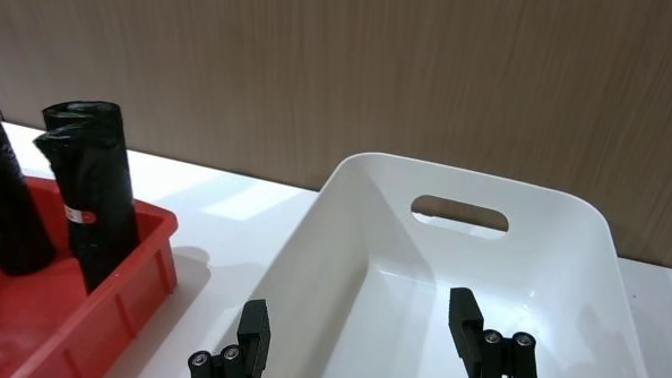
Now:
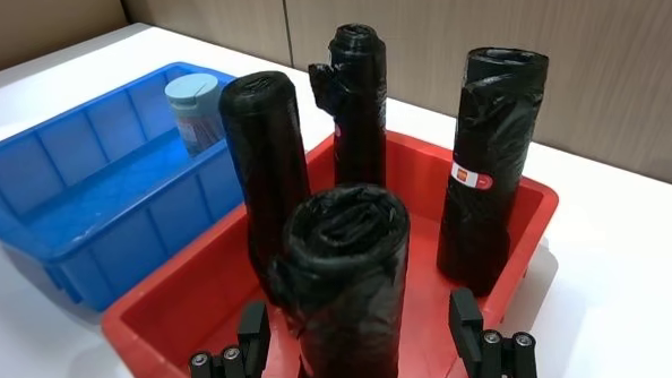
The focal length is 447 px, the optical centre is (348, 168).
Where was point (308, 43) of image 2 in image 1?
[13, 95]
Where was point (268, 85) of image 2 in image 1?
out of view
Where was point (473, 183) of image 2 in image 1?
[80, 220]
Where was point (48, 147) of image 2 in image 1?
out of view
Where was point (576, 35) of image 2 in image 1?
[227, 79]
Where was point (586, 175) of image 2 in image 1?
[261, 195]
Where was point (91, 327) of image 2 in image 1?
out of view
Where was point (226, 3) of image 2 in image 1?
out of view
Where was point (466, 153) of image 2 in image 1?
[66, 193]
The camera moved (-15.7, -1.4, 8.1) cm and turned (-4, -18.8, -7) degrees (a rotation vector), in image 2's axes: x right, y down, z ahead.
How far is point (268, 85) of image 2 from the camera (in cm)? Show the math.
Same point in image 1: out of view, so can't triangulate
Depth ~ 23.2 cm
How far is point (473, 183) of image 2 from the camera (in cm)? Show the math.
Same point in image 1: (80, 220)
Lens distortion: small
Corrected for the turn = (80, 220) rotated by (4, 18.8, 7) degrees = (250, 163)
Disparity in x = 250 - 473 = -223 px
Pixels from centre = 250 - 348 = -98 px
Depth = (focal length * move right - pixels from centre * move ahead) / disparity = (447 * (-15.7) - (-98) * 8.1) / (-223) = (-7017.9 - (-793.8)) / (-223) = -6224.1 / (-223) = 27.9 cm
